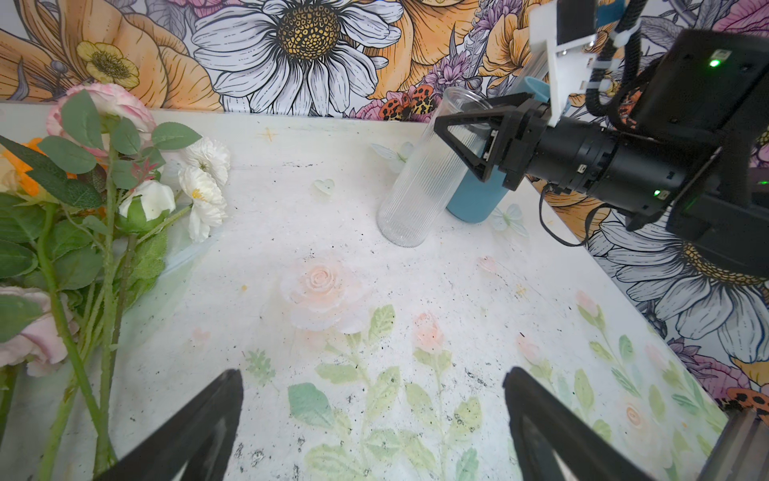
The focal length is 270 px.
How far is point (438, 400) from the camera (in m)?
0.31
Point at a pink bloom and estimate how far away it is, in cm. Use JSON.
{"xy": [428, 334], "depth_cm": 34.8}
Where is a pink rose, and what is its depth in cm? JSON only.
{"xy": [324, 293], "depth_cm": 33.6}
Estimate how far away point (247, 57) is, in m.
0.44
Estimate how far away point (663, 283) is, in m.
0.54
